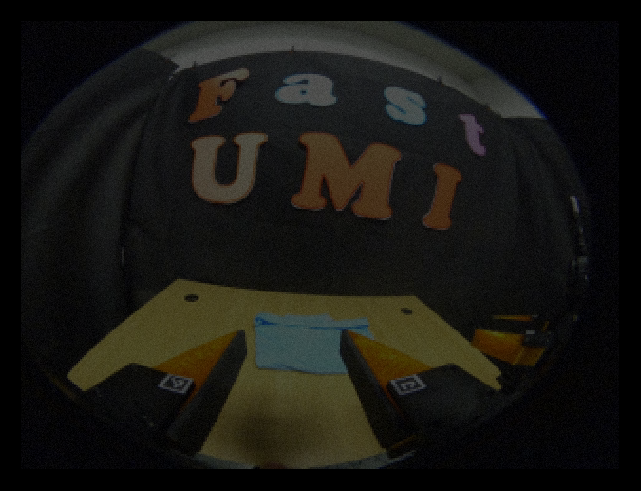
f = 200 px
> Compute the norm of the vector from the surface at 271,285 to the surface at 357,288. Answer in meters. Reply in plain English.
approx 0.36 m
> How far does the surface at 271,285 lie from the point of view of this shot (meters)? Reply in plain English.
That's 0.78 m.
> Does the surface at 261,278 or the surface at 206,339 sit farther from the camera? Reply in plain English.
The surface at 261,278, I'd say.
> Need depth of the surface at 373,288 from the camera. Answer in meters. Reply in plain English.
Roughly 0.84 m from the viewpoint.
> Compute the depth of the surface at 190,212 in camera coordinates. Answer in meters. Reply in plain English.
The surface at 190,212 sits about 0.65 m away.
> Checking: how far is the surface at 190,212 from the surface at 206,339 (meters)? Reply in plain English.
They're about 0.54 m apart.
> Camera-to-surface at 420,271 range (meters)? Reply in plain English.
That's 0.83 m.
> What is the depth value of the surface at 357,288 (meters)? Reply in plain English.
Roughly 0.83 m.
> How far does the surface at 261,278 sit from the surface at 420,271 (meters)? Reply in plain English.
Estimated: 0.70 m.
